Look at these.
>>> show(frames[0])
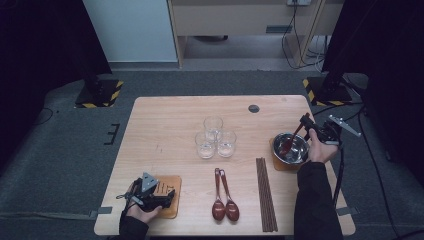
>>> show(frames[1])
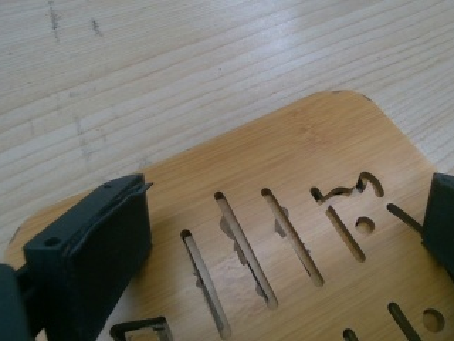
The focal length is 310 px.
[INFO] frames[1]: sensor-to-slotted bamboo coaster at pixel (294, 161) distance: 11 centimetres
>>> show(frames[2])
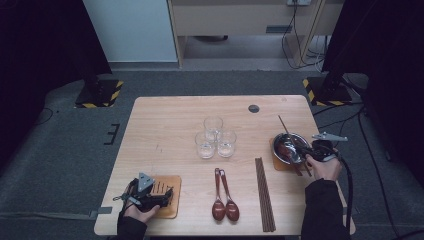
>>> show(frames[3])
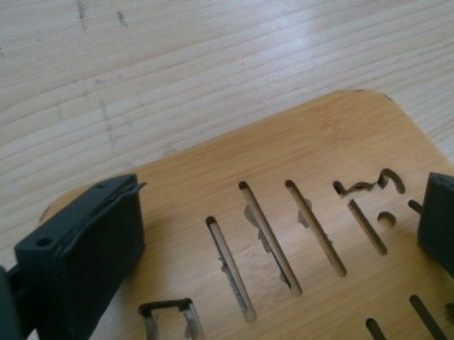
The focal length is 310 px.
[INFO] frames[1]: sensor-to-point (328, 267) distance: 9 centimetres
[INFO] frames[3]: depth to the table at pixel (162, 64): 16 centimetres
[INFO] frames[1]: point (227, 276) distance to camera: 9 centimetres
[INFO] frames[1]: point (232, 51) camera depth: 16 centimetres
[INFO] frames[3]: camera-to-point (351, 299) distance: 9 centimetres
